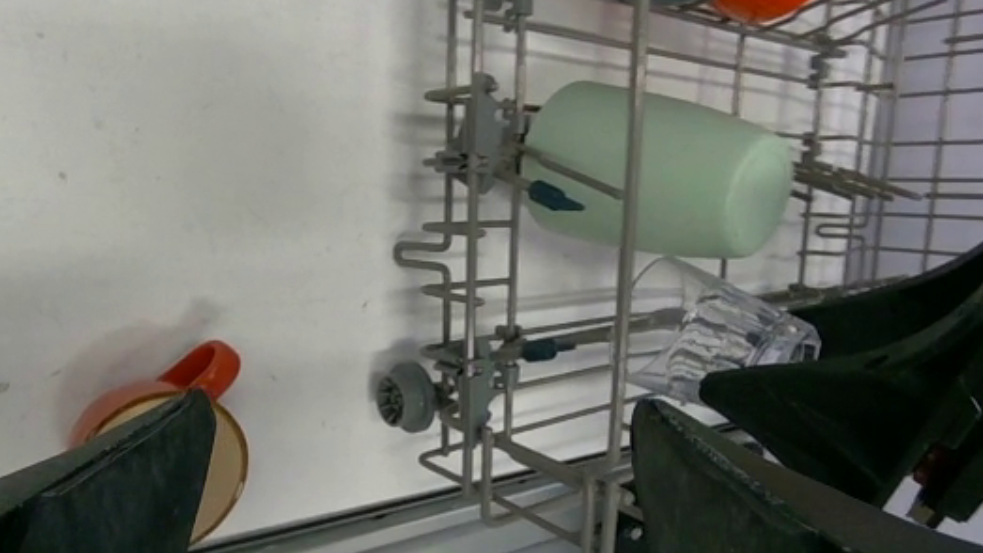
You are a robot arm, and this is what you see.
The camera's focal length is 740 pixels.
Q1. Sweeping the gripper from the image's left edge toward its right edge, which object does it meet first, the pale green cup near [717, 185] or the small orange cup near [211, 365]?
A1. the small orange cup

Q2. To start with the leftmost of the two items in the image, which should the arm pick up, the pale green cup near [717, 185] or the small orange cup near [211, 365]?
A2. the small orange cup

